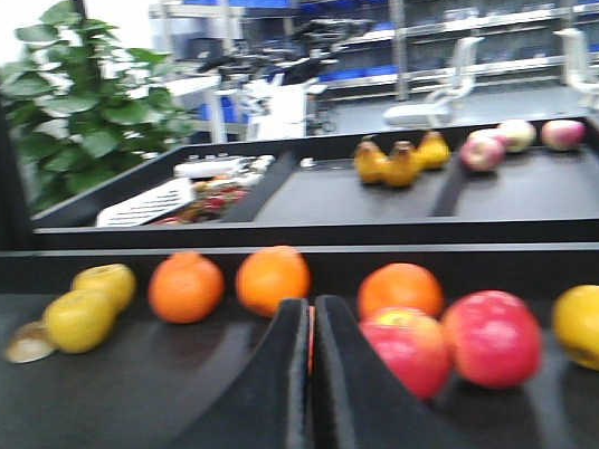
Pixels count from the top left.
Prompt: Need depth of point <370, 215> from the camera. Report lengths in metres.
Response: 1.082 metres.

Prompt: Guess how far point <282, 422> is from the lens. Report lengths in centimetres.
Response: 7.3 centimetres.

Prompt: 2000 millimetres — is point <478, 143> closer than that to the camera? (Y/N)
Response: Y.

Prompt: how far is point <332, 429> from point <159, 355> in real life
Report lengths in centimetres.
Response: 65.0 centimetres.

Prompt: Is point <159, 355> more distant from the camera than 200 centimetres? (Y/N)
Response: N.

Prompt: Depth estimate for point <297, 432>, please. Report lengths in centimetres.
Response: 7.3 centimetres.

